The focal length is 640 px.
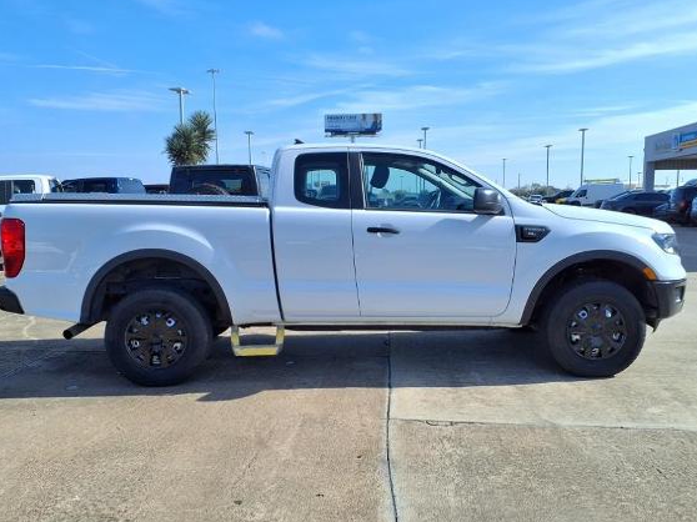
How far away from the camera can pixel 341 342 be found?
6806mm

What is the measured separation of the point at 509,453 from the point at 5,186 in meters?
12.8

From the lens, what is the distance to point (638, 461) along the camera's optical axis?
151 inches

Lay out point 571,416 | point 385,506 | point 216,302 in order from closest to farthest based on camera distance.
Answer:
1. point 385,506
2. point 571,416
3. point 216,302

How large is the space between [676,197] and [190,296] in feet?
87.4

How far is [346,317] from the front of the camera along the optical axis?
5.35 metres

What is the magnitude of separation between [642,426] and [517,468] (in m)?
1.18

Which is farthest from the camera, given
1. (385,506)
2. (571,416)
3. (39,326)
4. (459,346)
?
(39,326)

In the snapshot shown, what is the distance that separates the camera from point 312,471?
3725mm

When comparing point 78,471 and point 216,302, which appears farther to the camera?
point 216,302

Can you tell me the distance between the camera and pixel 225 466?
3.81 metres

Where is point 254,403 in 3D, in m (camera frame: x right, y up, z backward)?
(-0.72, -1.09, -4.87)

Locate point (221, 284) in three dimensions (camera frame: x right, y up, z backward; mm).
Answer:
(-1028, -188, -5182)

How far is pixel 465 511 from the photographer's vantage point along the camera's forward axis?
329 cm

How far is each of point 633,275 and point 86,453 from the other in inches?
174

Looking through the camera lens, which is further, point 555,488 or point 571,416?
point 571,416

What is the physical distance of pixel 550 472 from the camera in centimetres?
369

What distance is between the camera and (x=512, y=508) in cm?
331

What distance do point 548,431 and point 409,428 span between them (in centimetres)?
92

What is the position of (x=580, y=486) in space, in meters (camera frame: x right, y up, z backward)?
(1.27, -1.24, -3.53)

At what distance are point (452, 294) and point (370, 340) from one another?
70.9 inches

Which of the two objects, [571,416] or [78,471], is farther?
[571,416]

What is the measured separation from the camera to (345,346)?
664 centimetres
